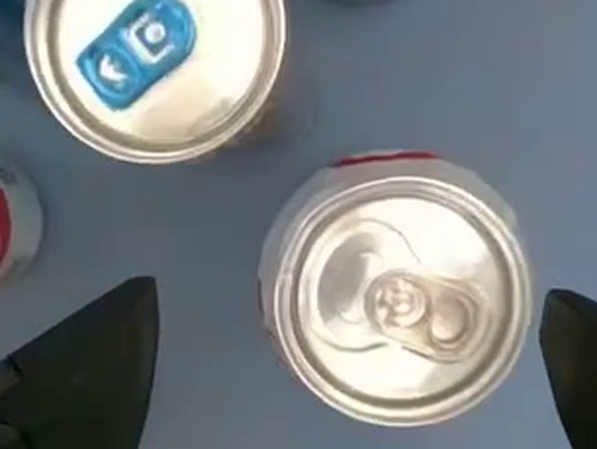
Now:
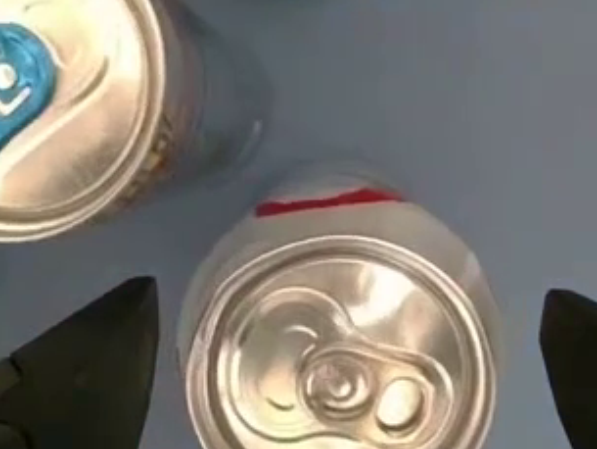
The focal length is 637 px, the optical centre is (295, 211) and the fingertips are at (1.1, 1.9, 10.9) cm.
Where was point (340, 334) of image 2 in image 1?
[403, 261]
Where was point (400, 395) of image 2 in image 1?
[450, 314]
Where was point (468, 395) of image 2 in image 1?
[506, 317]
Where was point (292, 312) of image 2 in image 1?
[363, 241]
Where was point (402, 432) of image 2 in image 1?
[450, 345]
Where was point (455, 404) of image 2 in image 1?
[494, 325]
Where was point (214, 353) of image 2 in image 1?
[297, 273]
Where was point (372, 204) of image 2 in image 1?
[430, 160]
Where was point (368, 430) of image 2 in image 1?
[423, 342]
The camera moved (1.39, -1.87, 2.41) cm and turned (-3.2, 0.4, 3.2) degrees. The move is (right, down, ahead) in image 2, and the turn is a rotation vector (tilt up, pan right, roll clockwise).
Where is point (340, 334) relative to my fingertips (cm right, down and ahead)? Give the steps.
Same point in image 1: (403, 261)
Lens distortion: small
With the camera's turn undone = (403, 261) rotated by (3.2, -0.4, -3.2) degrees = (400, 219)
Disparity in y = 219 - 334 = -115 px
Pixels from centre = 219 - 211 = 8 px
Depth = (focal length · move down - pixels from centre · move ahead) / disparity = (637 · (-1.87) - 8 · 2.41) / (-115) = (-1191.19 - 19.28) / (-115) = -1210.47 / (-115) = 10.5 cm
Right of the camera = (x - centre x) · depth / focal length = (340 - 295) · 10.5 / 637 = 0.7 cm
Down from the camera = (y - centre y) · depth / focal length = (334 - 211) · 10.5 / 637 = 2.0 cm
From the fingertips = (right, down, depth) - fingertips = (0.7, 2.0, 10.5) - (1.1, 1.9, 10.9) = (-0.4, 0.1, -0.4) cm
Would closing now pinch that exact spot? yes
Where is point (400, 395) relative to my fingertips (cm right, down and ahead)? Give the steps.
Same point in image 1: (450, 314)
Lens distortion: small
With the camera's turn undone = (450, 314) rotated by (3.2, -0.4, -3.2) degrees = (449, 269)
Disparity in y = 269 - 395 = -126 px
Pixels from centre = 269 - 211 = 58 px
Depth = (focal length · move down - pixels from centre · move ahead) / disparity = (637 · (-1.87) - 58 · 2.41) / (-126) = (-1191.19 - 139.78) / (-126) = -1330.97 / (-126) = 10.6 cm
Right of the camera = (x - centre x) · depth / focal length = (400 - 295) · 10.6 / 637 = 1.7 cm
Down from the camera = (y - centre y) · depth / focal length = (395 - 211) · 10.6 / 637 = 3.1 cm
From the fingertips = (right, down, depth) - fingertips = (1.7, 3.1, 10.6) - (1.1, 1.9, 10.9) = (0.6, 1.2, -0.3) cm
Would closing now pinch that exact spot? maybe
